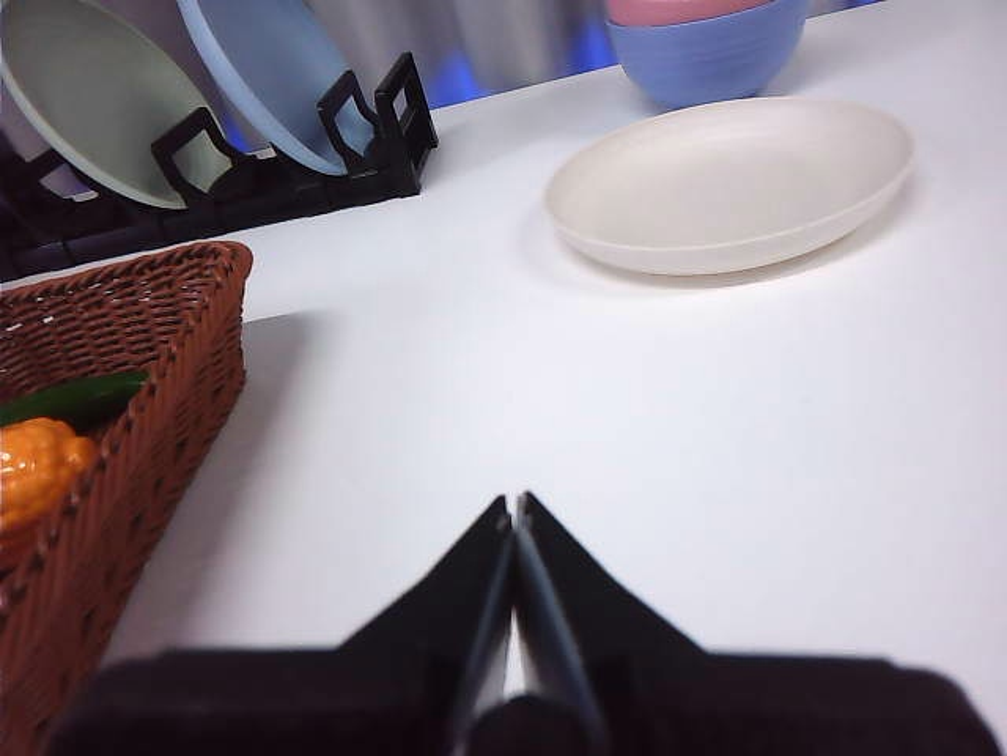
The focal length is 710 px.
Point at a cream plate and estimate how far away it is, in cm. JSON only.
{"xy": [730, 183], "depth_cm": 43.8}
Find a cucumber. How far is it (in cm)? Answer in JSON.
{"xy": [71, 397], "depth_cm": 34.0}
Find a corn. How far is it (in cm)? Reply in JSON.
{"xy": [36, 463], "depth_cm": 26.5}
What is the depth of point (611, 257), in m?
0.372
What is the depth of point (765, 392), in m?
0.289
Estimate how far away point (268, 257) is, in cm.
53.0
